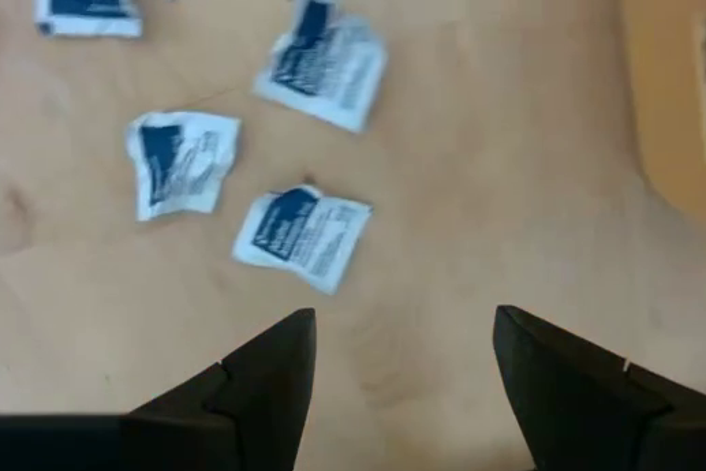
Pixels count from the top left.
How much reach is still needed along the approach axis to get level with the white packet seen at (302,227)? Give it in cm. No need to be exact. Digits only.

9

Quick one: lateral offset from the jaws to the white packet seen at (302,227)? Give it in cm. No need to be exact. Digits only. Positive means right.

-4

